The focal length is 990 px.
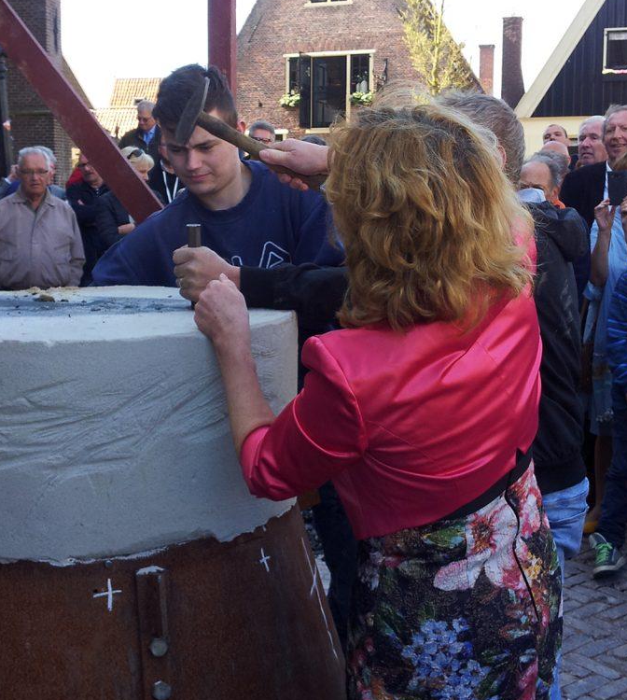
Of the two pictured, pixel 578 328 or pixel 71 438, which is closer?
pixel 71 438

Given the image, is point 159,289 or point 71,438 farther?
point 159,289

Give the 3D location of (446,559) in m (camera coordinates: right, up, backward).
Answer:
(0.23, -0.36, -1.73)

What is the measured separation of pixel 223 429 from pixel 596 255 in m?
3.58

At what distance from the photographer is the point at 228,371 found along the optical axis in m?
1.94

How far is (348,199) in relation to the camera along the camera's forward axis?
65.6 inches

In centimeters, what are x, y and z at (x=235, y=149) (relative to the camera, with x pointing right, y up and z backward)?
(-21, 55, -269)

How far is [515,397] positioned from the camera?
179cm

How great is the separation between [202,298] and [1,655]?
787 mm

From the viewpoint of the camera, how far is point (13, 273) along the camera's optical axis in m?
6.25

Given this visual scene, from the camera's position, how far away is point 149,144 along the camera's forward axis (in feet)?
24.2

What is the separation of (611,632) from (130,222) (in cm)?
458

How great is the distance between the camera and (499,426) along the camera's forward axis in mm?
1751

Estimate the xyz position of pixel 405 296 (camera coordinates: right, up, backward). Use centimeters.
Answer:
(15, 9, -163)

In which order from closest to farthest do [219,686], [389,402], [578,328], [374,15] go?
1. [389,402]
2. [219,686]
3. [578,328]
4. [374,15]

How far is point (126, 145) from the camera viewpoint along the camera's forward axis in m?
7.60

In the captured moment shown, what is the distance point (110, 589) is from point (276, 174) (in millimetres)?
1162

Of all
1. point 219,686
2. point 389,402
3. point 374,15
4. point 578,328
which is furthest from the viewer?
point 374,15

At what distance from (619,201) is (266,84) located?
22632mm

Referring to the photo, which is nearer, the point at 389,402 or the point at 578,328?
the point at 389,402

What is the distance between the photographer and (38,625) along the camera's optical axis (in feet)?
6.25

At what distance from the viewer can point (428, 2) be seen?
2329cm

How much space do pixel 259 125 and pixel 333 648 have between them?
24.4ft
